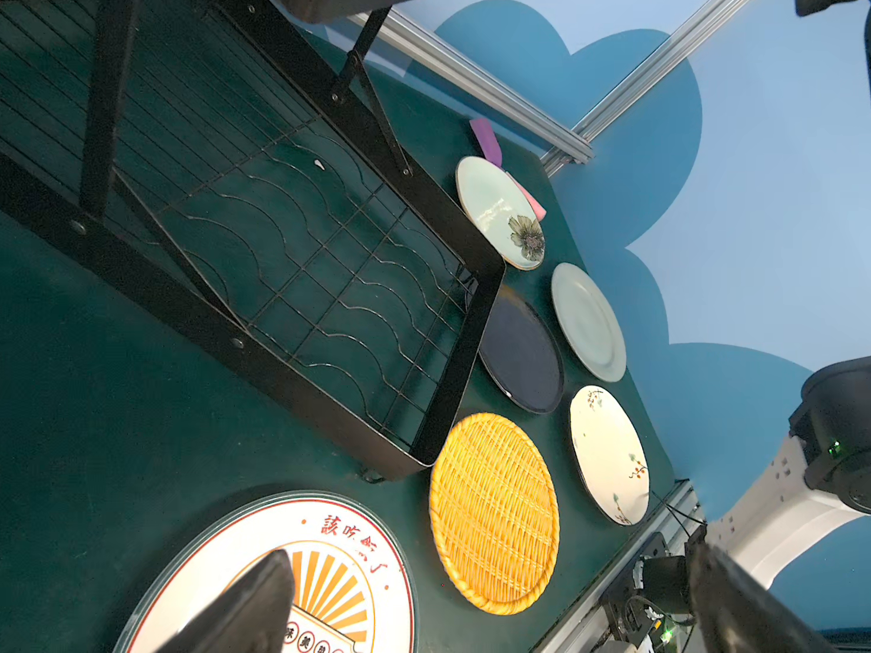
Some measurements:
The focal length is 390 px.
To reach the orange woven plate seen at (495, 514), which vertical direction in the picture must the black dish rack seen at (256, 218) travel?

down

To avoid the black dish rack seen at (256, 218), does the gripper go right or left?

right

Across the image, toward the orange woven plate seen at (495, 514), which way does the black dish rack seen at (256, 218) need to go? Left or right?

right

